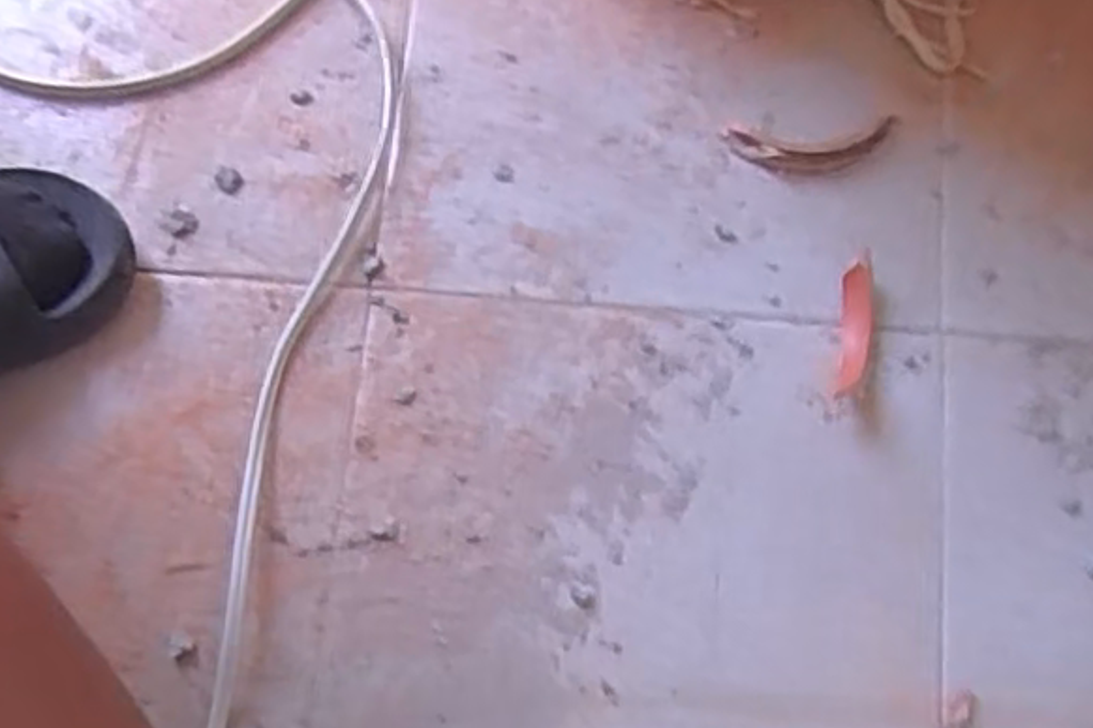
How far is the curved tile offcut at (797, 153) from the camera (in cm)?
60.9
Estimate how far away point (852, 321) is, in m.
0.574
